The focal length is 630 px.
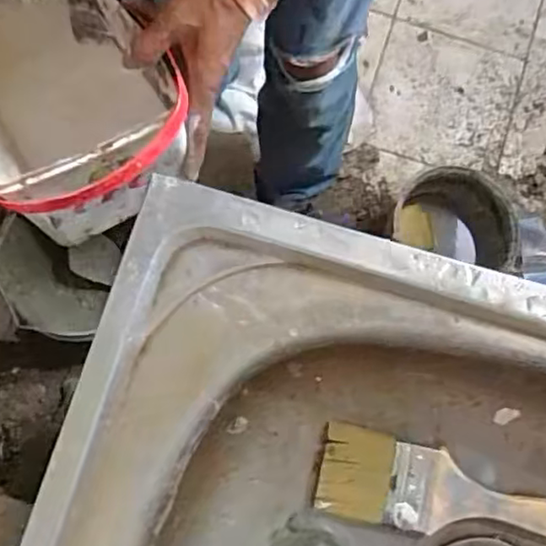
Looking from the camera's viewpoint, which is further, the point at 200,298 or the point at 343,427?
the point at 343,427

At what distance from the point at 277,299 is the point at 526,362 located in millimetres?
153

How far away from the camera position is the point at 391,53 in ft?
4.394

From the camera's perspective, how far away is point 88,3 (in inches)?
23.63

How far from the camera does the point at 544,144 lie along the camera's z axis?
1305 millimetres

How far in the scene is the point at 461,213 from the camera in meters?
1.121

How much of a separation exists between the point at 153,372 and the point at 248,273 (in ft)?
0.256

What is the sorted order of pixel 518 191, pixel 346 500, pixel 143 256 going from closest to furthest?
pixel 143 256
pixel 346 500
pixel 518 191

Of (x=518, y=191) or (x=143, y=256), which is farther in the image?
(x=518, y=191)

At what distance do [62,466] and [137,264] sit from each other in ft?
0.379

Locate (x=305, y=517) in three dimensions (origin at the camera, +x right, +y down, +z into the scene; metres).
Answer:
(0.024, 0.176, 0.459)

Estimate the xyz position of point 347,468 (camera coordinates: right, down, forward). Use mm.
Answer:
(53, 139, 452)

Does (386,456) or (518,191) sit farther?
(518,191)

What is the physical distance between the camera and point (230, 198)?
0.367 meters

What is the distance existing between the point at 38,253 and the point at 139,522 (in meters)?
0.873

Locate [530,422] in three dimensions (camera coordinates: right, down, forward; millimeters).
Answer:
(187, 108, 456)

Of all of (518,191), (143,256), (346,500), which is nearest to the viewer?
(143,256)

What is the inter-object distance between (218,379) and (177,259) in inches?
2.89

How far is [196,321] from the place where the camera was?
14.39 inches

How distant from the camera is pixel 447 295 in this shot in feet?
1.176

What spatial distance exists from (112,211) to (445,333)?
1.090 ft

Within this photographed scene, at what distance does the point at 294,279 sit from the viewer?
366mm

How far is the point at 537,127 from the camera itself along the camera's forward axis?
1313mm
